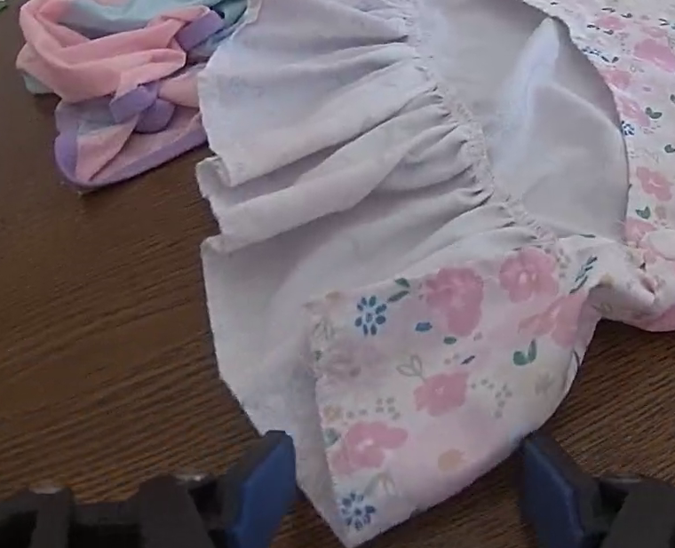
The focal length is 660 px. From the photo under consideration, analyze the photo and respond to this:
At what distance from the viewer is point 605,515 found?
8.9 cm

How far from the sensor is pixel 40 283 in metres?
0.258

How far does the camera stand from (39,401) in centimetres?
21.4

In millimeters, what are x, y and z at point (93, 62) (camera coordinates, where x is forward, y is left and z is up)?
(313, 127, 108)

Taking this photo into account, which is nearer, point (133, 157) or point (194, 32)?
point (133, 157)

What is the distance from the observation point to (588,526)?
87 millimetres

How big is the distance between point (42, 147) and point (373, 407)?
0.270m

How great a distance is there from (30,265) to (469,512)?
0.211 m

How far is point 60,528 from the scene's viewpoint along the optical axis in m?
0.080

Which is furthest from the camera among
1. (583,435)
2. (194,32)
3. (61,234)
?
(194,32)

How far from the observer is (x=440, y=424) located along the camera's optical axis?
0.157 meters

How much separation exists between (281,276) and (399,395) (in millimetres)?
50

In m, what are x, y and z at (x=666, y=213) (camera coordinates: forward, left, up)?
(0.189, -0.103, 0.020)

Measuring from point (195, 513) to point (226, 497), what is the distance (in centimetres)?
1.2

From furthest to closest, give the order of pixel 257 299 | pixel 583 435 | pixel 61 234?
pixel 61 234 → pixel 257 299 → pixel 583 435

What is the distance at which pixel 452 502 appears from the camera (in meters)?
0.159

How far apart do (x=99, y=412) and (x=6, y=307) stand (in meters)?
0.082

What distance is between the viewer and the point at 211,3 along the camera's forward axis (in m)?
0.347

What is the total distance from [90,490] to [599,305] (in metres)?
0.158

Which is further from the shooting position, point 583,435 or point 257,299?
point 257,299

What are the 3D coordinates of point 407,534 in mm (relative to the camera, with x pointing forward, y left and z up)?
(157, -17, -66)

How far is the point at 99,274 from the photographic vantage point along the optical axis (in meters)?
0.254

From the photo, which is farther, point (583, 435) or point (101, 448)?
point (101, 448)
